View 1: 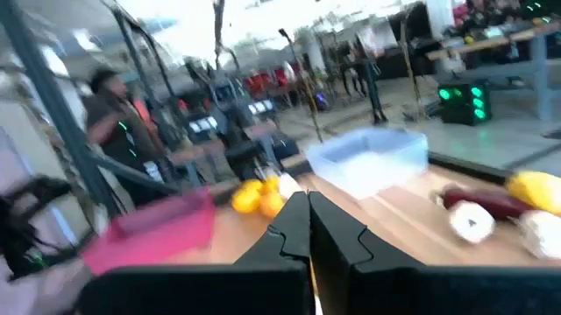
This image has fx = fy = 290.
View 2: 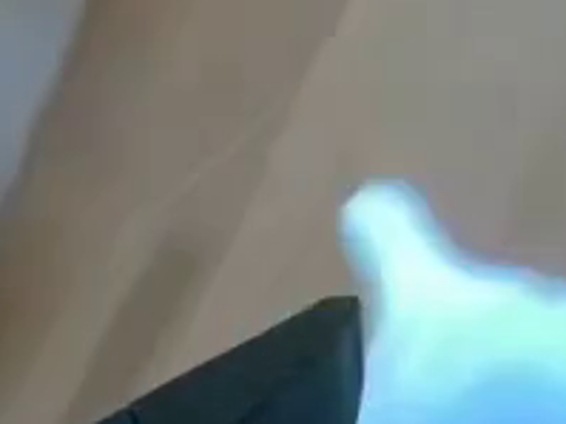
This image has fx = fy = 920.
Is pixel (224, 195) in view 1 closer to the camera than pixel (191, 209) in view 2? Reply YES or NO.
NO
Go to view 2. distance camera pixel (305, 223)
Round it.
around 18 centimeters
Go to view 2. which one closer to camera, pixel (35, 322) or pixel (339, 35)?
pixel (339, 35)
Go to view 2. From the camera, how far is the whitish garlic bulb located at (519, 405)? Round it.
around 16 centimeters
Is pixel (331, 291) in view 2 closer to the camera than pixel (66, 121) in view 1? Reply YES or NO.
YES
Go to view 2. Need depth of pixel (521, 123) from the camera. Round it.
around 16 centimeters
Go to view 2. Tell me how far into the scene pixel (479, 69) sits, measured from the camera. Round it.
around 16 centimeters
